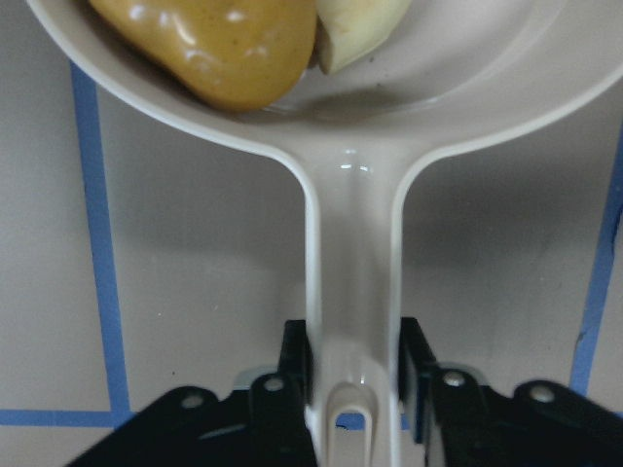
Report the depth value at the spot at pixel (461, 73). (Unit: cm) Number only. 18.9
Estimate depth: the spot at pixel (191, 130). (Unit: cm) Number only. 13.6
Measure how far the spot at pixel (573, 213) and the spot at pixel (447, 243) are from each other. (Unit: cm) Number only. 6.0
Report the depth value at the spot at pixel (573, 213). (Unit: cm) Number only. 21.1
Estimate depth: the spot at pixel (604, 359). (Unit: cm) Number only. 23.3
